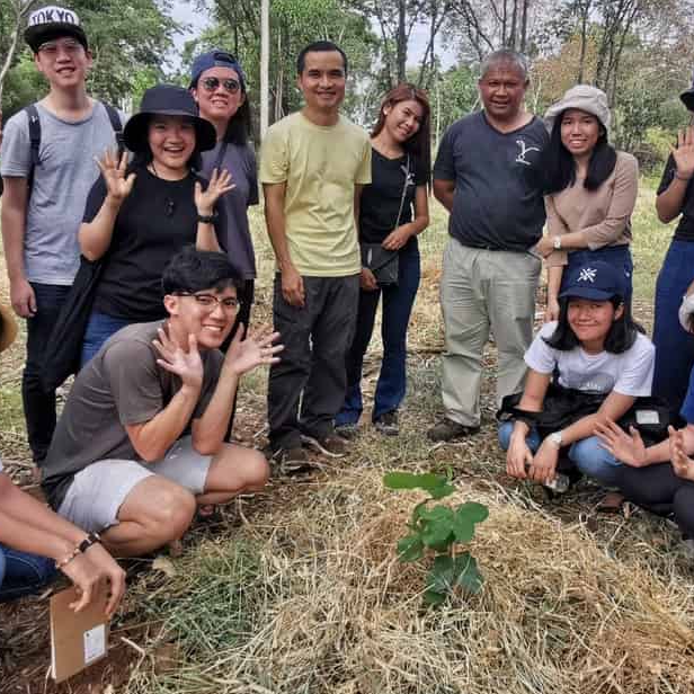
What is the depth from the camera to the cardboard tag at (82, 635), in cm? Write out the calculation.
Edge pixels: (68, 587), (68, 679)
Physical size across the view: about 27.2 cm
Size in pixels = 679 - 587 = 92 px
Focal length: about 690 px
Distance from the camera = focal length * physical size / size in pixels = 690 * 27.2 / 92 = 204.0 cm
